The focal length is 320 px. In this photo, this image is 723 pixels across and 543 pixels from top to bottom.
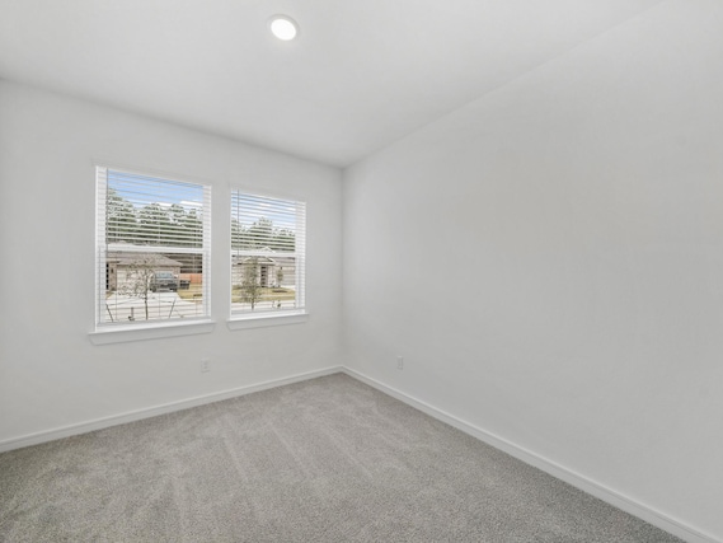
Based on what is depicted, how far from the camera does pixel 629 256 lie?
1.74 meters

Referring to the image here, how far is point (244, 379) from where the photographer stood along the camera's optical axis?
323 cm

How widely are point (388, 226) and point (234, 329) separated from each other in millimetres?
1854

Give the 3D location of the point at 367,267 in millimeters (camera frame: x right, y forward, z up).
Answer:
(63, 3581, 40)

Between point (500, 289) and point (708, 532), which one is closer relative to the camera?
point (708, 532)

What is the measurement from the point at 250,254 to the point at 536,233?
261cm

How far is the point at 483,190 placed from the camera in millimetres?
2434

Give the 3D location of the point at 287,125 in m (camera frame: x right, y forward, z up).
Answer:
(-0.66, 2.85, 1.29)

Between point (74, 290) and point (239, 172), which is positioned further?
point (239, 172)

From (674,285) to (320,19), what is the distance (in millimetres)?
2220

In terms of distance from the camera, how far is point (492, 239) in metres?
2.38

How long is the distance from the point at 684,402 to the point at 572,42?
198cm

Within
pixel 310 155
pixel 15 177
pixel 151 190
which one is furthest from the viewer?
pixel 310 155

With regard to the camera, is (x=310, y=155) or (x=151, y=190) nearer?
(x=151, y=190)

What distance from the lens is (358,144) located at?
3.26 m

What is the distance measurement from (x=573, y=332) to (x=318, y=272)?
2574 millimetres

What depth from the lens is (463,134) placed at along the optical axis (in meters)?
2.57

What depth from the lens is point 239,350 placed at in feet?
10.5

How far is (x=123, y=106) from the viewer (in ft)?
8.21

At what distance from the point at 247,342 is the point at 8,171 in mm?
2191

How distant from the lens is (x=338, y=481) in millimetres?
1934

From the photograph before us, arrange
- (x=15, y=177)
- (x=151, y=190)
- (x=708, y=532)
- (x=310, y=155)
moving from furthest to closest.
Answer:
(x=310, y=155), (x=151, y=190), (x=15, y=177), (x=708, y=532)

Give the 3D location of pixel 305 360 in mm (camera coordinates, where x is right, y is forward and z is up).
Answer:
(-647, 3684, -1019)
